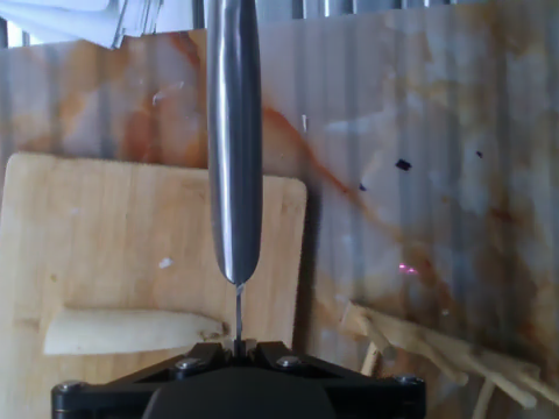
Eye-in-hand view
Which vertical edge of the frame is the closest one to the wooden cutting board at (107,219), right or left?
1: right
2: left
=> 2
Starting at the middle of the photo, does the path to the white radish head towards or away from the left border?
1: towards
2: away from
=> 1
